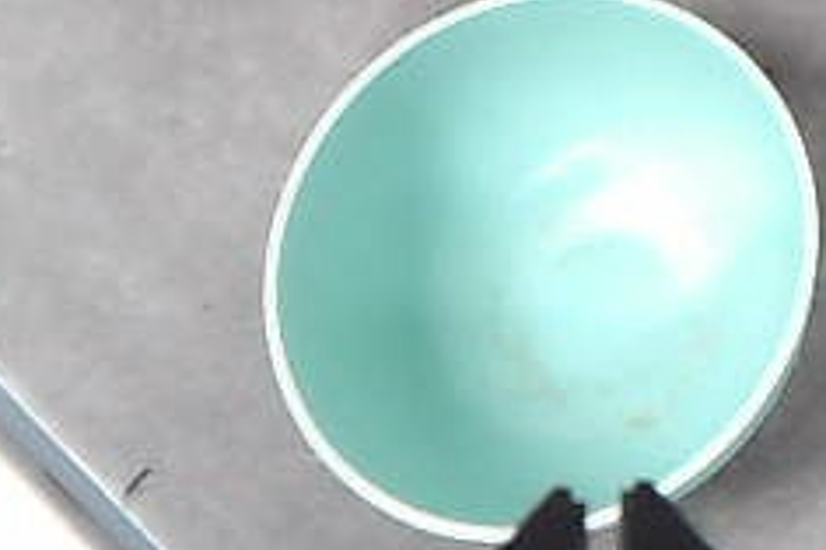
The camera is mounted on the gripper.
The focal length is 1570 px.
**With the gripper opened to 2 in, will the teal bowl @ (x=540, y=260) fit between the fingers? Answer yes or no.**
No

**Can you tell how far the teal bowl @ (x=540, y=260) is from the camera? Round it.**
0.38 m, roughly.

